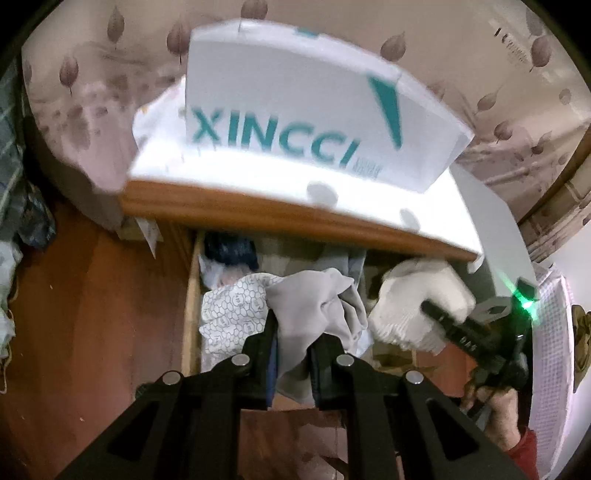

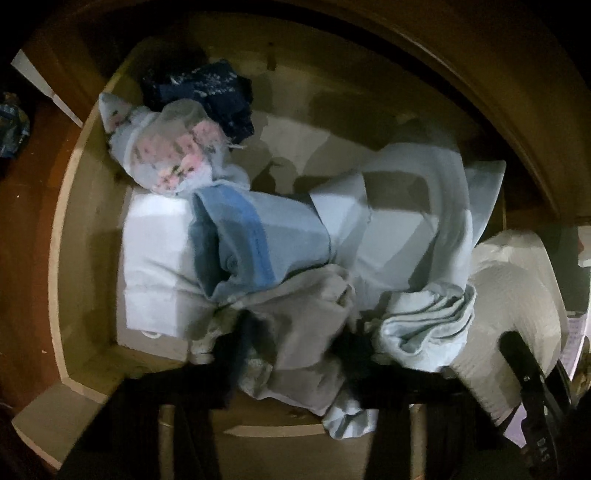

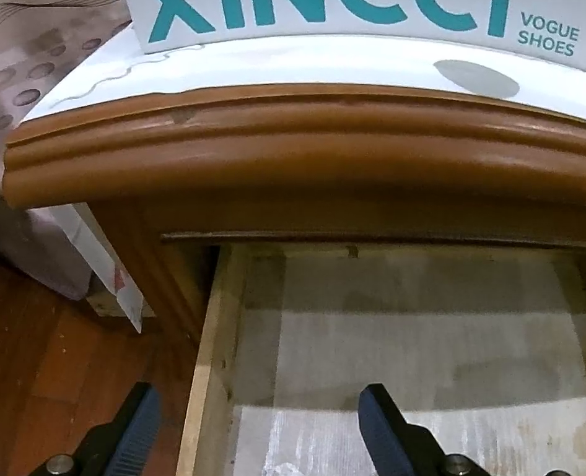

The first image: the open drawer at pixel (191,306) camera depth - 0.273 m
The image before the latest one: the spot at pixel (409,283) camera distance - 0.131 m
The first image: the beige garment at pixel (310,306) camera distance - 0.108 m
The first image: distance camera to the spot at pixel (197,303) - 0.292 m
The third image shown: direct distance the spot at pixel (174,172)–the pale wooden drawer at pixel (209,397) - 0.147 m
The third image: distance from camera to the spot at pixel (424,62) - 0.120 m
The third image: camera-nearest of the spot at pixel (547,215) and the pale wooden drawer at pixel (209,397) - The spot at pixel (547,215)
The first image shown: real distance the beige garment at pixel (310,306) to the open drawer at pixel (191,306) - 0.222 m
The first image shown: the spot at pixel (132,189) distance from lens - 0.156 m
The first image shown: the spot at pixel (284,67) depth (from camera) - 0.131 m
